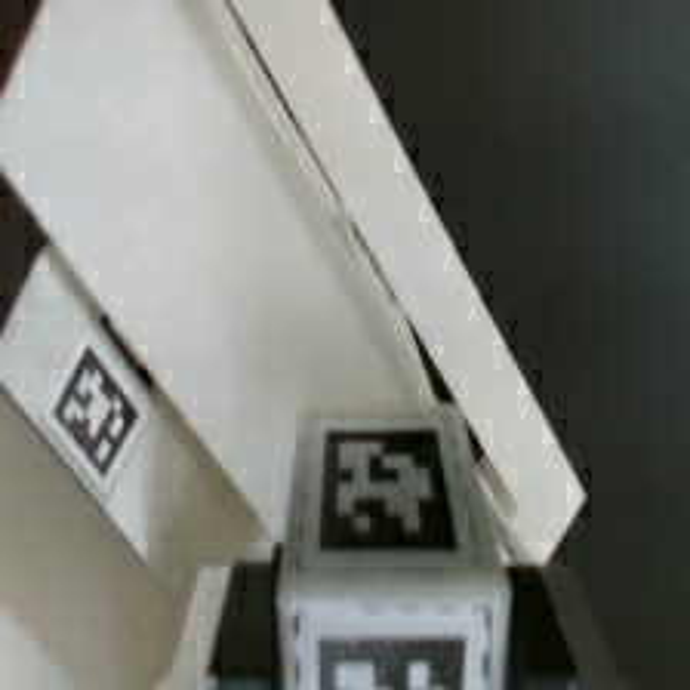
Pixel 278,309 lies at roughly 8.9 cm from the camera.
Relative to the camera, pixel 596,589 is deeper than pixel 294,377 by 14.7 cm.
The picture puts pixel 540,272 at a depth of 20.3 cm.
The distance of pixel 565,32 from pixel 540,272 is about 5.3 cm.
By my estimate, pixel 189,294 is 8.7 cm from the camera.
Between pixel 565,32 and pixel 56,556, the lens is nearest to pixel 56,556.
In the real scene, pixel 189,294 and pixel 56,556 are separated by 5.3 cm, point to point.
